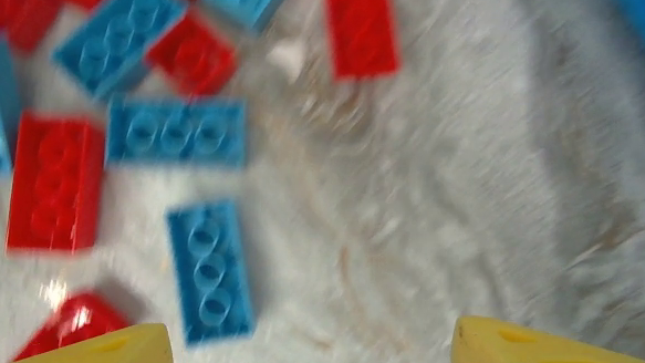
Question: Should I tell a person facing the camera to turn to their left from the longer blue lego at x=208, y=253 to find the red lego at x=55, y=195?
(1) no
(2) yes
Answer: (1)

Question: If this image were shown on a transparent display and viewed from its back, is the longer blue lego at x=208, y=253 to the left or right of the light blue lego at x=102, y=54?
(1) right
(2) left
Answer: (2)

